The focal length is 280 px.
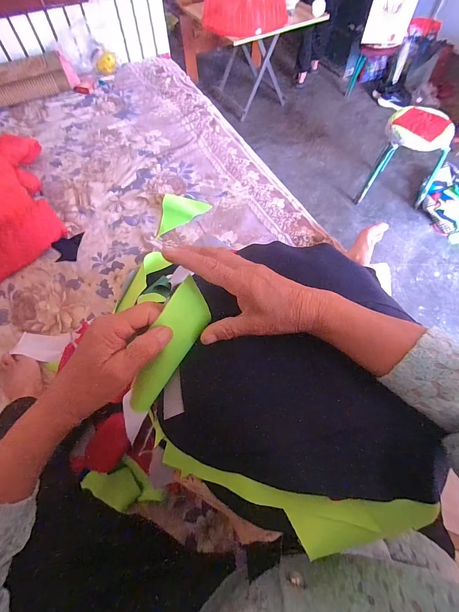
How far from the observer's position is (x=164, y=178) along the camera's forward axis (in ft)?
3.01

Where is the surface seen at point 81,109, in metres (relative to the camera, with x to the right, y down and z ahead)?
(-0.564, -0.751, 1.077)

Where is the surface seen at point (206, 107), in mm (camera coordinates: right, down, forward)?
(-93, -786, 1115)

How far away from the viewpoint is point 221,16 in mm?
1557

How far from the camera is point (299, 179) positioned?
1.78 m

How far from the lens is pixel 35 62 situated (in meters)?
1.07

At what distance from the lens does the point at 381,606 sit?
0.765 ft

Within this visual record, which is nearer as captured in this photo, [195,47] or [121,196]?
[121,196]

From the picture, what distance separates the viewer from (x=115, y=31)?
3.783 ft

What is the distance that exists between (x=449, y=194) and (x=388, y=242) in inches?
22.09

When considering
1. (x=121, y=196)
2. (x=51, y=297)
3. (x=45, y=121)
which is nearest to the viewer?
(x=51, y=297)

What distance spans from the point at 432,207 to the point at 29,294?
2.01m

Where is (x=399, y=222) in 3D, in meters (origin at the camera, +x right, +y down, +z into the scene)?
(1.020, -0.502, 1.686)

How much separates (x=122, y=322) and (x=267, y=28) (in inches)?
85.55

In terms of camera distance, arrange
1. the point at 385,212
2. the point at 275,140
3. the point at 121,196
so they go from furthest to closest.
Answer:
the point at 275,140 → the point at 385,212 → the point at 121,196

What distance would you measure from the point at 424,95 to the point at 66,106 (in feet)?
7.83

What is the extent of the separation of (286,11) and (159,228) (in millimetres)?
1799

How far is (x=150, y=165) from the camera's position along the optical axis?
3.073 feet

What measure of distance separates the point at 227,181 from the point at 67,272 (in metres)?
0.56

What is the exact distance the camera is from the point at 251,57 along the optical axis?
6.208ft

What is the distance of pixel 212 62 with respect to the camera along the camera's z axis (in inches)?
83.47

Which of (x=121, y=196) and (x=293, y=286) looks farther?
(x=121, y=196)

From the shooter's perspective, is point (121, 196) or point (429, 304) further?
point (429, 304)
